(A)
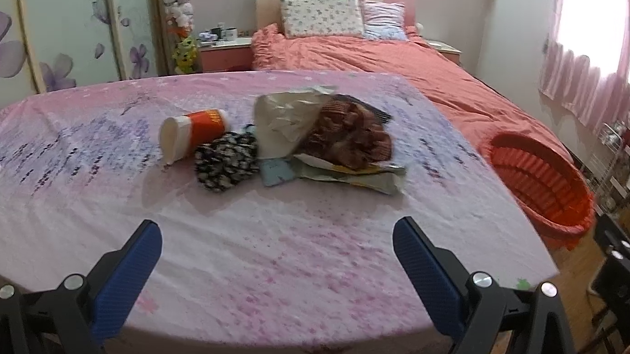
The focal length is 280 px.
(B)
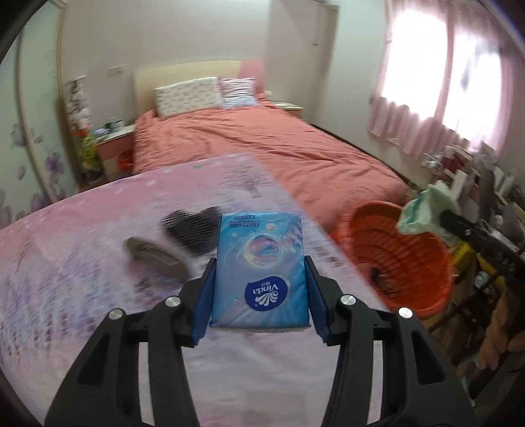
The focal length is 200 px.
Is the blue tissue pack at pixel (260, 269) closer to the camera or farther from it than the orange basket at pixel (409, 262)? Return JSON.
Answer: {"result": "closer"}
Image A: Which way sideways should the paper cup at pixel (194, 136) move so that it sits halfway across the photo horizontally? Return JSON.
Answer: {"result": "right"}
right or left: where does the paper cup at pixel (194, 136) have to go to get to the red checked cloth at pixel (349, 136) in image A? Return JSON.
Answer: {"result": "right"}
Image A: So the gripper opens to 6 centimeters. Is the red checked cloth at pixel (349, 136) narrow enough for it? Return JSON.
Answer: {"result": false}
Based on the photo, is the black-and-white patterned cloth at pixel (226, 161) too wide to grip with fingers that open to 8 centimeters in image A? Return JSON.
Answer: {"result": false}
